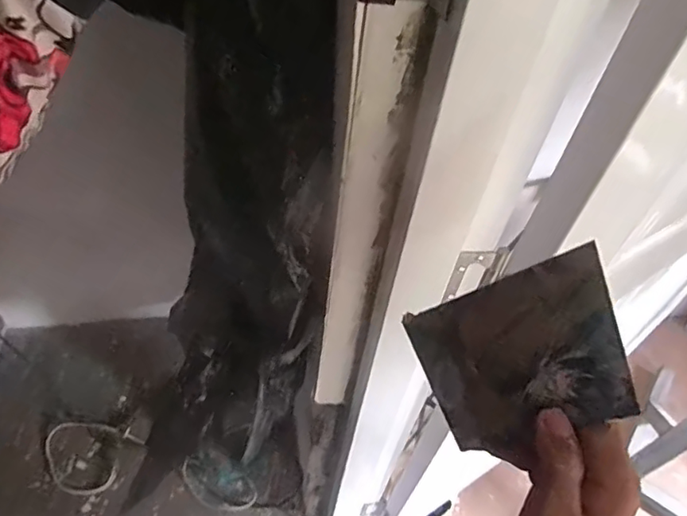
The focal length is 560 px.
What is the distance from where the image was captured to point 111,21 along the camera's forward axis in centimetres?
125.3

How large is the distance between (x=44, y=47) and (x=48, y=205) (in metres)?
1.33

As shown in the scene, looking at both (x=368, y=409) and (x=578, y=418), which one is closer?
(x=578, y=418)

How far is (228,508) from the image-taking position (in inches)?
53.87

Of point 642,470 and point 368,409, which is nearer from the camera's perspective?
point 368,409

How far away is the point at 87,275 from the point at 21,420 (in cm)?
41.3

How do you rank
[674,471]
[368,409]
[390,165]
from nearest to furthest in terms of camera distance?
[390,165] < [368,409] < [674,471]

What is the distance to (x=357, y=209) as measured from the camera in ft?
1.71

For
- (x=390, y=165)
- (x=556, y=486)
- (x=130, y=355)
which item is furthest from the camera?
(x=130, y=355)

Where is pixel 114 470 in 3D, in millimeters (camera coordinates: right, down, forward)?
(-577, 534, 1401)

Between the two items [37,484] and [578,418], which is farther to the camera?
[37,484]

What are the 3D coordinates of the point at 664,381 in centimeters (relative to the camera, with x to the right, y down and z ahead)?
(111.3, 42.6, 192.7)

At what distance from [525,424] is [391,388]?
383 mm

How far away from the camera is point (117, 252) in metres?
1.61

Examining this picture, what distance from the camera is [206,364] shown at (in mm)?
930

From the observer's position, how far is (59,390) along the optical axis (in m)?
1.51

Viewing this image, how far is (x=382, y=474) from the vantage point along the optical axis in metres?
1.02

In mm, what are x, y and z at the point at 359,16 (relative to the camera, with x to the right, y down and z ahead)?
(11, -159, 367)

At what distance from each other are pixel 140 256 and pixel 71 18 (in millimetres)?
1476

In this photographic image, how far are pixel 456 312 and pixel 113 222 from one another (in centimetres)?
140.2

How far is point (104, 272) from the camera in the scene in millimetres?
1614

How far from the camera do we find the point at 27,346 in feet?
5.06

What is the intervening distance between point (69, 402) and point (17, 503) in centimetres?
26.1
